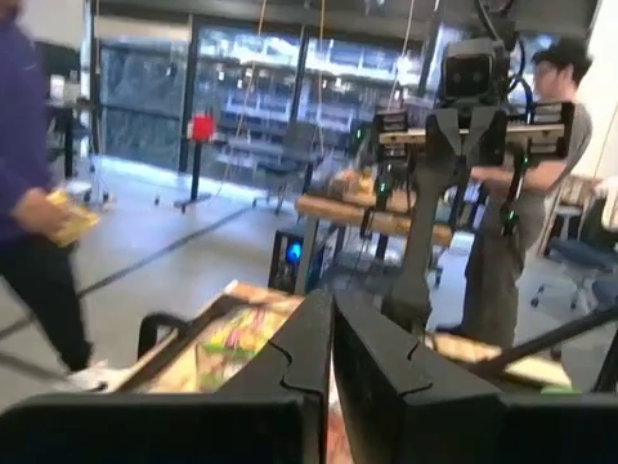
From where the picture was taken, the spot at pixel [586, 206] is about 3493 mm away.
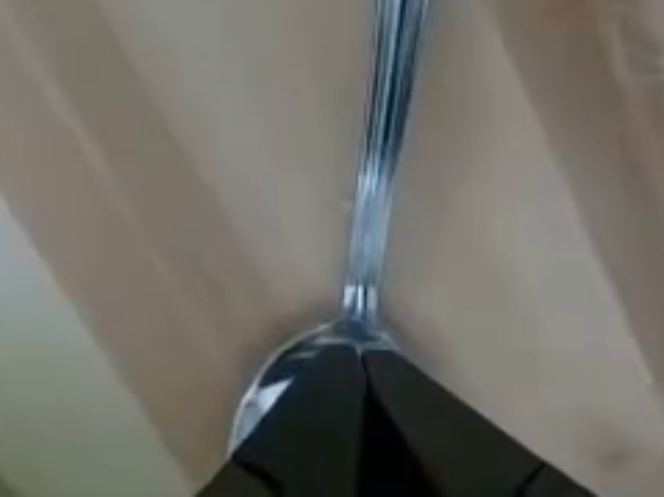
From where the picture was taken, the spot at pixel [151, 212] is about 157 mm away.
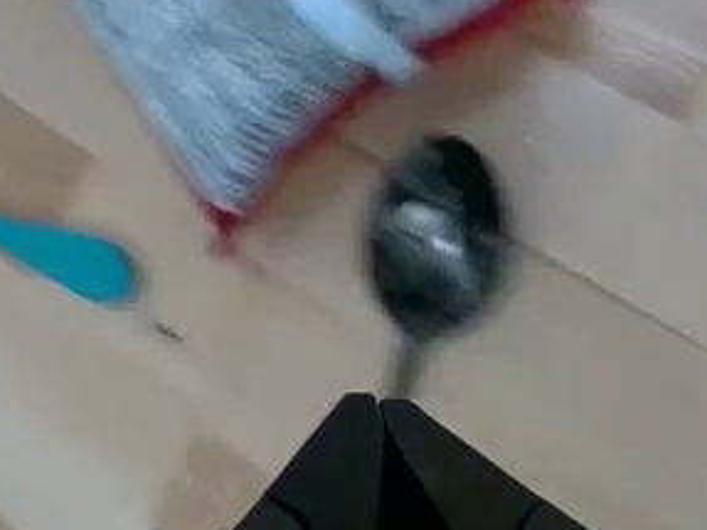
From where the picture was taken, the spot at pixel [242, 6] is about 192 mm away.
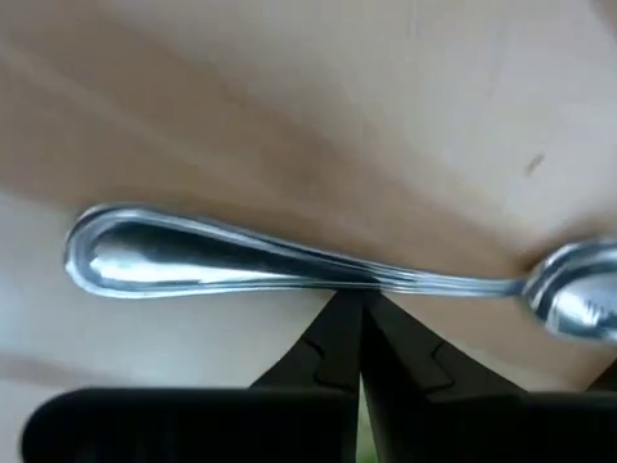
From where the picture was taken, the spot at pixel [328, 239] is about 99 mm away.
